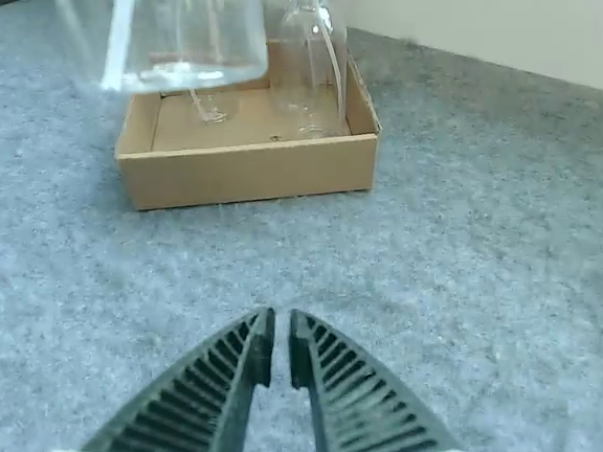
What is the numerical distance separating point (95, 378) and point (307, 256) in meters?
0.121

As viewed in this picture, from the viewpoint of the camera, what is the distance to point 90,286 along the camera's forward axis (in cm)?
25.8

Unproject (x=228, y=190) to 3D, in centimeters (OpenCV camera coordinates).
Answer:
(-4.5, -2.2, 29.5)

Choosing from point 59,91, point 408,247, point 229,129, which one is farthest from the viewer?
point 59,91

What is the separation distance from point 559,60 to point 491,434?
339 millimetres

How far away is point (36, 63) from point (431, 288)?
434 millimetres

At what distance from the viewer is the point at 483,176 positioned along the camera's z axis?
314mm

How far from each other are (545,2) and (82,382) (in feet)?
1.393

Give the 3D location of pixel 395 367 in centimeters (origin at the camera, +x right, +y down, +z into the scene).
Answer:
(4.3, 6.5, 21.6)

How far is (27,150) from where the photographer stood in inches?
13.98

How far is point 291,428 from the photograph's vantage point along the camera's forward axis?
19.8 cm

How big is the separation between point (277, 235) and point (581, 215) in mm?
184

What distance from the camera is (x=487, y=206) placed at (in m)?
0.292

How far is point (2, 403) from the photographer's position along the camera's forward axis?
0.690 ft

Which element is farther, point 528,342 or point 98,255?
point 98,255

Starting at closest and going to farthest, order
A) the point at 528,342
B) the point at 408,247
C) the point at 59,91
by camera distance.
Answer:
the point at 528,342 < the point at 408,247 < the point at 59,91

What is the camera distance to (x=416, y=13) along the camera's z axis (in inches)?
17.81

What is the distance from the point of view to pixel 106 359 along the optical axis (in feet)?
0.739

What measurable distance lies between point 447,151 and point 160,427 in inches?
11.69

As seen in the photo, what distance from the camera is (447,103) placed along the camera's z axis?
0.384m

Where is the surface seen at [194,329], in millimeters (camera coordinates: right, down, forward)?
(-53, 51, 235)

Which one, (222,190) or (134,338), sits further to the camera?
(222,190)

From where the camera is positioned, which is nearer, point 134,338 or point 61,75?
point 134,338
